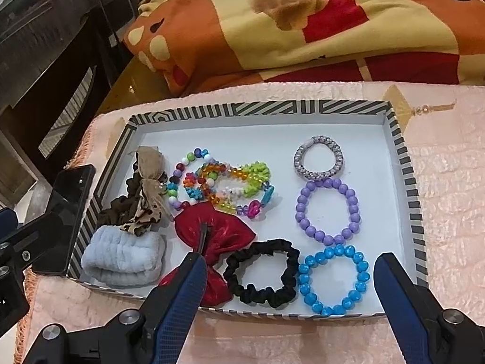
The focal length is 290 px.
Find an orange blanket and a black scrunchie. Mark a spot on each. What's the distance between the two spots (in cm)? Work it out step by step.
Orange blanket: pixel (410, 19), depth ≈ 29.4 cm
Black scrunchie: pixel (247, 294), depth ≈ 22.1 cm
Offset across the image ≈ 34.3 cm
Depth offset = 29.4 - 22.1 = 7.3 cm
Straight-line distance = √(offset across the image² + depth offset²) = √(34.3² + 7.3²) = 35.1 cm
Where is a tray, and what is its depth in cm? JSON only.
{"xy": [239, 134], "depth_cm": 33.9}
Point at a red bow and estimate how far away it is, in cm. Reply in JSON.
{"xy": [229, 234], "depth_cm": 25.5}
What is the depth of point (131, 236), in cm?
24.2
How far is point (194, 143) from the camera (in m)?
0.34
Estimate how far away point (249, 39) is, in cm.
31.9
